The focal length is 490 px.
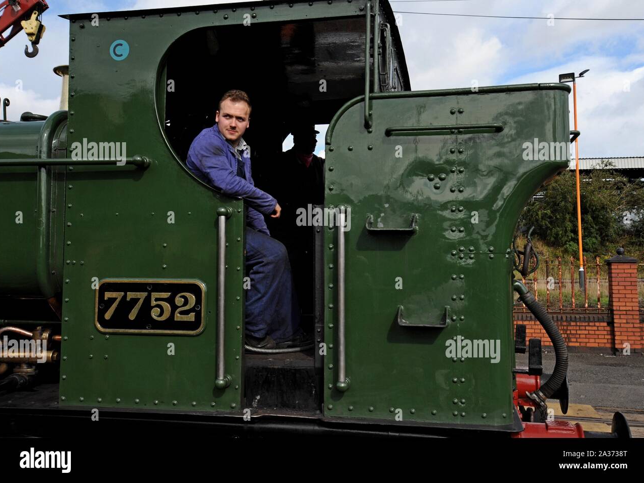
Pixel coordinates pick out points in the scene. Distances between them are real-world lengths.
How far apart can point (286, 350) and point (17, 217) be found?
5.19ft

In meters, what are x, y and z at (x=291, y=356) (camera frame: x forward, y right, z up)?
(2.57, -0.16, -0.60)

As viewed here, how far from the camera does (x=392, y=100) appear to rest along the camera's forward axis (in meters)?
2.19

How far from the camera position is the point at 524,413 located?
2.92 metres

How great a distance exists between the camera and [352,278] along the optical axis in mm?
2191

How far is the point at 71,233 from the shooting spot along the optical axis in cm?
239

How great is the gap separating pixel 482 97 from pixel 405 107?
13.1 inches

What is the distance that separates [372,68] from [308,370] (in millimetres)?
1804

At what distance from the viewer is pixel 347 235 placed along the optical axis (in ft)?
7.22

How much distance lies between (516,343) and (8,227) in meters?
3.00

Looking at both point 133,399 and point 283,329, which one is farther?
point 283,329

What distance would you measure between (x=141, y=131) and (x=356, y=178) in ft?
3.50

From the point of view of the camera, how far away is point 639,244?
22767mm

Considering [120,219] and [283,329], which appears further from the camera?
[283,329]

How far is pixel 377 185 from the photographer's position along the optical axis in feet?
7.19

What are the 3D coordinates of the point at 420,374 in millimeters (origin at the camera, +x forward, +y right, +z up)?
(2137, 431, -584)

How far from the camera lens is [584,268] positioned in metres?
10.8

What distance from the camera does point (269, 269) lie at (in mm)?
2587

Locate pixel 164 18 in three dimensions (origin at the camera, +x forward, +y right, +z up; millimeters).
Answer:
(2356, -757, 1073)

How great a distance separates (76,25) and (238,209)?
4.11 ft

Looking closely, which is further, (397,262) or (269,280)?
(269,280)
